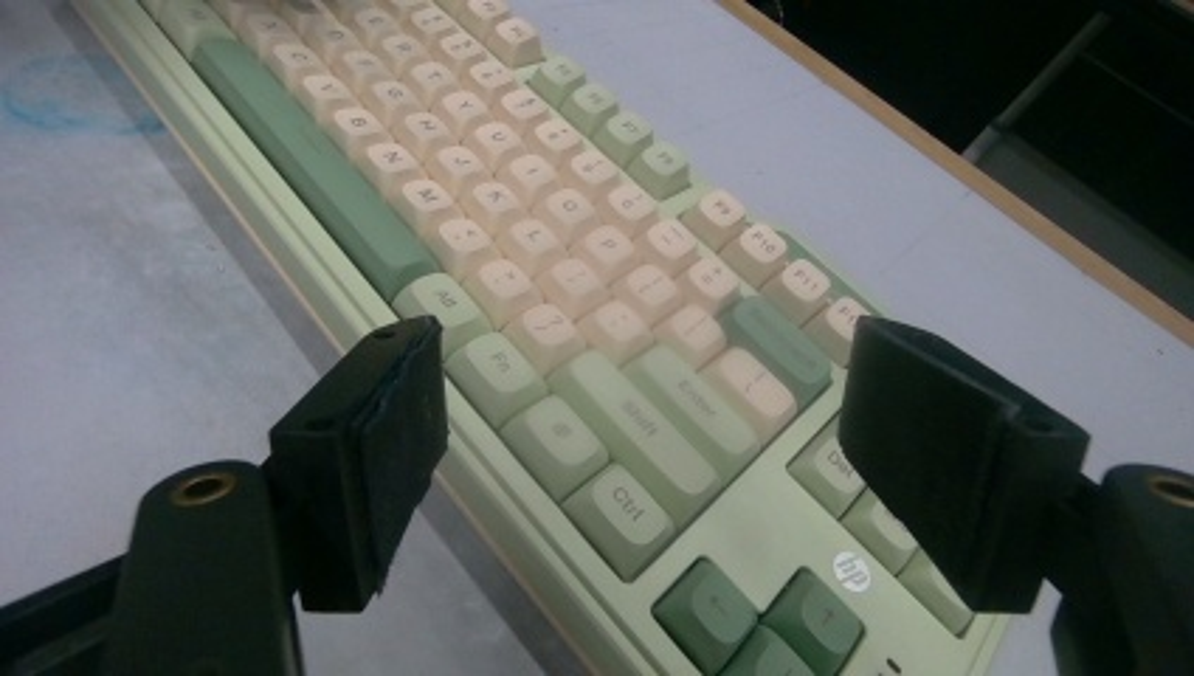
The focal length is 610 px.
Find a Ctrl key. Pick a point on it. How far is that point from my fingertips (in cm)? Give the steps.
Where the fingertips would meet: pixel (644, 373), depth ≈ 11.2 cm
Ctrl key: pixel (620, 516), depth ≈ 13.9 cm
Ahead = object depth - fingertip depth = 13.9 - 11.2 = 2.7 cm
Right of the fingertips ≈ -0.3 cm
Down from the fingertips ≈ 3.4 cm
Total distance = √(ahead² + right² + down²) = √(2.7² + (-0.3)² + 3.4²) = 4.4 cm
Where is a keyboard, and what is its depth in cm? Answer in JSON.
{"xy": [449, 181], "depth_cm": 19.3}
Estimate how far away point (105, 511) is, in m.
0.133
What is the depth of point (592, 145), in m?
0.229
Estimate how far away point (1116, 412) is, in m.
0.283
